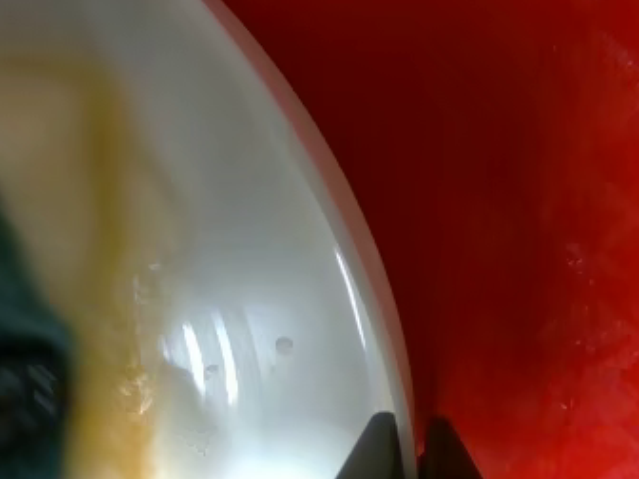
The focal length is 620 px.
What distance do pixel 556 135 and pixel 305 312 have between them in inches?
1.91

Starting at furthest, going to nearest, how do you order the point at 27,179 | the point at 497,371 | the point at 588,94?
the point at 27,179 → the point at 497,371 → the point at 588,94

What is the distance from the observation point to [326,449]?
110 mm

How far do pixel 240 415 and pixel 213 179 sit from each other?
4.4 cm

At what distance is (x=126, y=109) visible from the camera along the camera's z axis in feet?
0.340

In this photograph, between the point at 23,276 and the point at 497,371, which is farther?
the point at 23,276

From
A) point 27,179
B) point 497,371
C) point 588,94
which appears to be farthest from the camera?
point 27,179

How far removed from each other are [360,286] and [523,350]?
0.027 m

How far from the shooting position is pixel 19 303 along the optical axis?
0.404 ft

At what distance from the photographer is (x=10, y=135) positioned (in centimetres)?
11.5

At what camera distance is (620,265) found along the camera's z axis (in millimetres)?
78

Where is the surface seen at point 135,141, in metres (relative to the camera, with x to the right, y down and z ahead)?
(-0.029, -0.016, 0.105)

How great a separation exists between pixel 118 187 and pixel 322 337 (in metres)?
0.043

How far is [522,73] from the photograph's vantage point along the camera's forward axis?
7.5 centimetres

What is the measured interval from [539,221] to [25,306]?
95 mm

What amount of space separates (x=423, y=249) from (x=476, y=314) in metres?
0.013

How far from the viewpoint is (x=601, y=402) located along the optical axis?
86 mm

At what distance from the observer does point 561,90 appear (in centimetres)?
7.4

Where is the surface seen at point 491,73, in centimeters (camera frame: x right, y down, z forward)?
(2.2, -2.2, 7.7)

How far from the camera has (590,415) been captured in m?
0.088

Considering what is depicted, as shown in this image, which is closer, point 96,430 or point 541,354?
point 541,354

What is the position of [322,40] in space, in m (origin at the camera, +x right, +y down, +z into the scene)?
(0.001, -0.028, 0.087)
